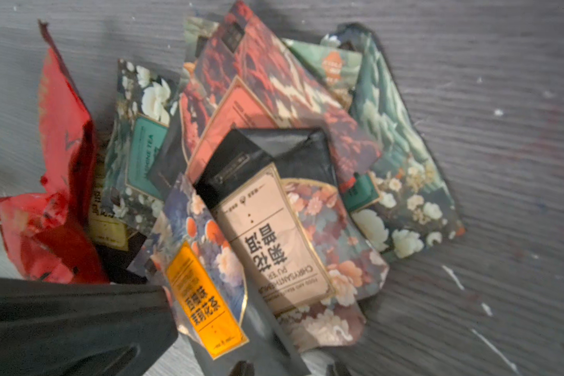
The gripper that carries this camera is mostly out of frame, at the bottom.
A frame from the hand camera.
am i left of the orange label at (197, 295) Answer: no
I'd like to know the vertical offset, gripper frame, from my fingers' line to the orange label at (197, 295). (Unit: cm) Answer: up by 1.5 centimetres
Question for the scene: gripper goes 5 centimetres ahead in its facing direction — is the orange label at (197, 295) still beyond it? Answer: no
